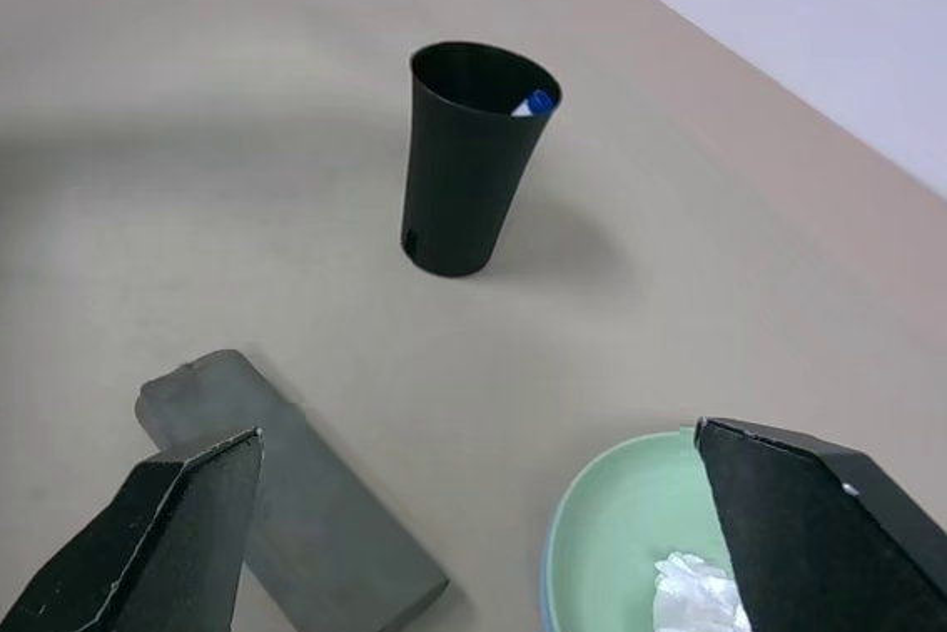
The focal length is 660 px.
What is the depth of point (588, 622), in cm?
26.5
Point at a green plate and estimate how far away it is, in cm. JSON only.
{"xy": [637, 505], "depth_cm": 30.6}
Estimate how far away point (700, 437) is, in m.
0.106
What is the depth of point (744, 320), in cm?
42.9
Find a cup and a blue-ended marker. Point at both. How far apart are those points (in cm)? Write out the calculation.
Cup: at (470, 149), depth ≈ 34.1 cm
Blue-ended marker: at (540, 104), depth ≈ 34.9 cm
Difference in the image plane ≈ 4.7 cm
Depth difference = 34.9 − 34.1 = 0.8 cm
Straight-line distance = √(difference in the image plane² + depth difference²) = √(4.7² + 0.8²) = 4.8 cm
